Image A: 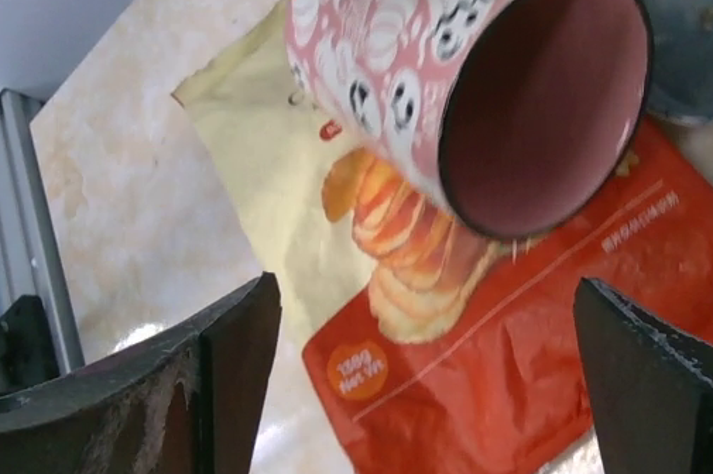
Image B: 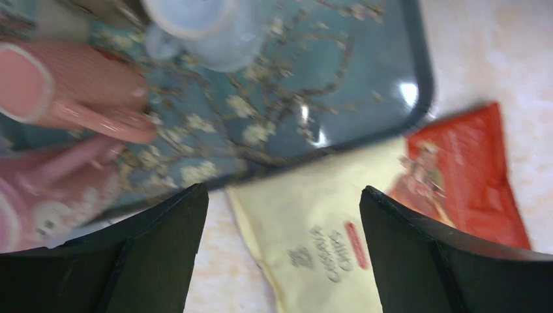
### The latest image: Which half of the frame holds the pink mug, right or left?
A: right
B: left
B

